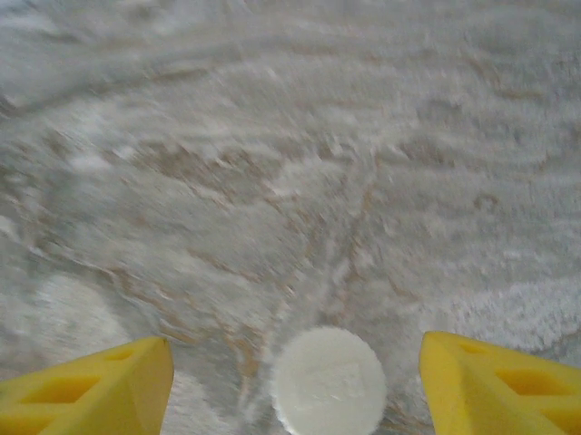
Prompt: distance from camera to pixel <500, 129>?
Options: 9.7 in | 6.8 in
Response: 9.7 in

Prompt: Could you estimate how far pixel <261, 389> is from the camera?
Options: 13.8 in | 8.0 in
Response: 8.0 in

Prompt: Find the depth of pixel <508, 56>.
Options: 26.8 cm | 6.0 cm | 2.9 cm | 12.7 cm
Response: 26.8 cm

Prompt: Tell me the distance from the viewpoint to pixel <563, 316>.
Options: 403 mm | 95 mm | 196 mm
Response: 196 mm

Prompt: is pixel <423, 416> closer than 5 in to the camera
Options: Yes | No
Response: No

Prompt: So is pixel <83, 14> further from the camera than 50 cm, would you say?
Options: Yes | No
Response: No

